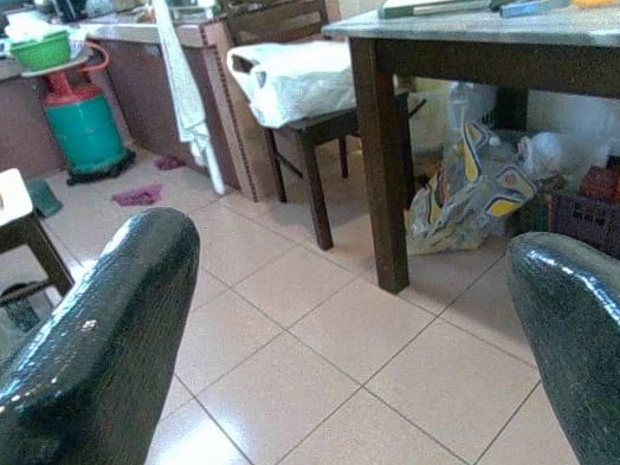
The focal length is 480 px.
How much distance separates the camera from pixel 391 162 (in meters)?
1.111

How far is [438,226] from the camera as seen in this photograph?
135.3 cm

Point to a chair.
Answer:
(278, 21)

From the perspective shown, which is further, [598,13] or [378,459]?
[378,459]

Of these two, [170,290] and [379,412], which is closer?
[170,290]

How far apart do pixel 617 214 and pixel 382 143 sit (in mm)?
628

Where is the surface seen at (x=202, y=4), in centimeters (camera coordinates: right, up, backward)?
(-34.4, 73.6, -153.3)

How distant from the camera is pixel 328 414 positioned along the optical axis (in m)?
1.056

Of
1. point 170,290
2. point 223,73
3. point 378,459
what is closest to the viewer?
point 170,290

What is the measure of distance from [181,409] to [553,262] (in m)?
1.188

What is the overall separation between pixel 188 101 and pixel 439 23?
1171 mm

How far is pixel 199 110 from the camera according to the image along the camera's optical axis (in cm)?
179.6

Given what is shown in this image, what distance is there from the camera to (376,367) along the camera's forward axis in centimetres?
112.5

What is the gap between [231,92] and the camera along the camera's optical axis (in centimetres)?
166.6

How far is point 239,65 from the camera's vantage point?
59.83 inches

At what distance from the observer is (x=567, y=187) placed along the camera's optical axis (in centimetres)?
128.9

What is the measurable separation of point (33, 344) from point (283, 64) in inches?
54.30

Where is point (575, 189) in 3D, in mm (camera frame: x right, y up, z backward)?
(713, 115, -1268)
